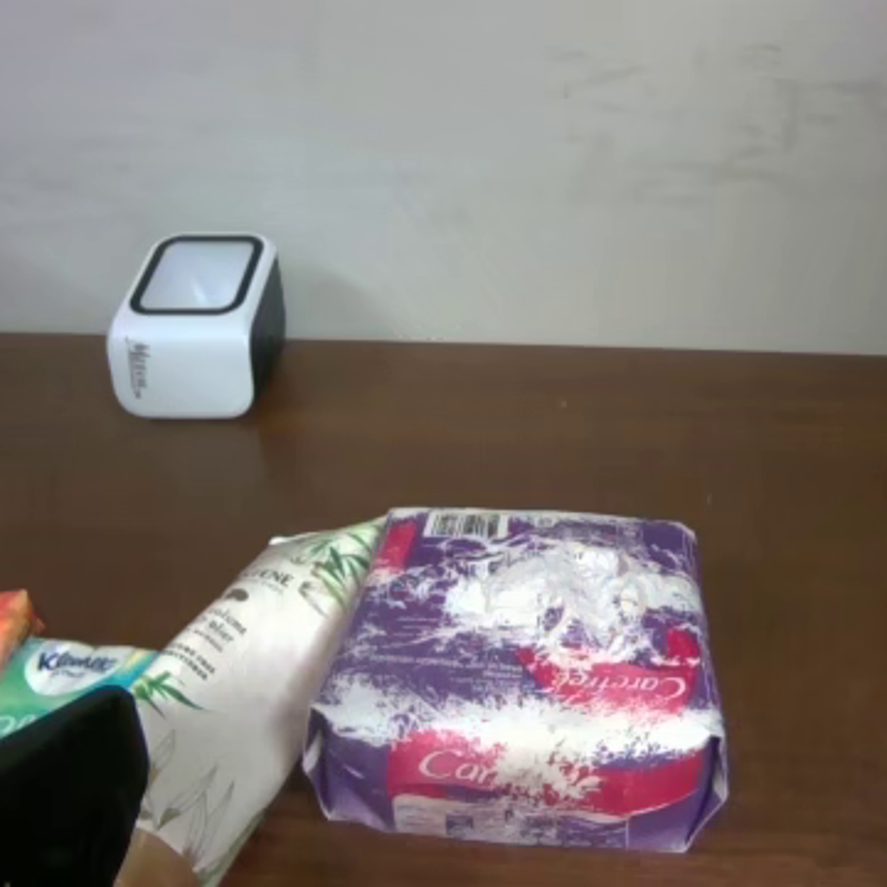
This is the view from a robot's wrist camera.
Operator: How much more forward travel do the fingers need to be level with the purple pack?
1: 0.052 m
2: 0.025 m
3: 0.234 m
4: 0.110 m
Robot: 4
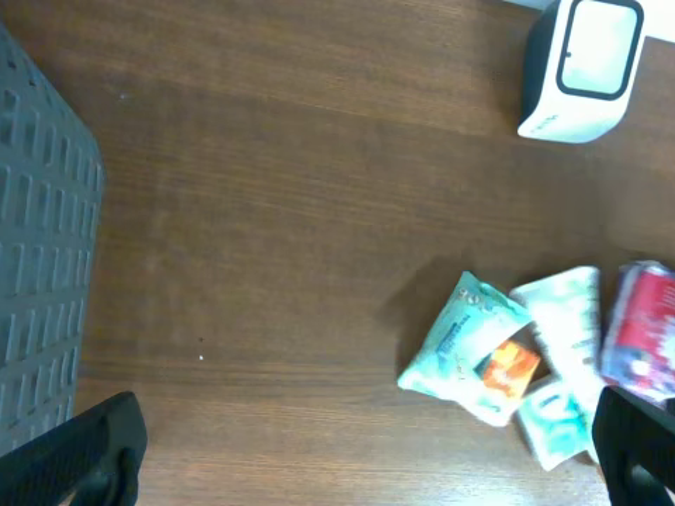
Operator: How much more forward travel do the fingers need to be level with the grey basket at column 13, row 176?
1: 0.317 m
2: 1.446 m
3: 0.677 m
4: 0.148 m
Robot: 4
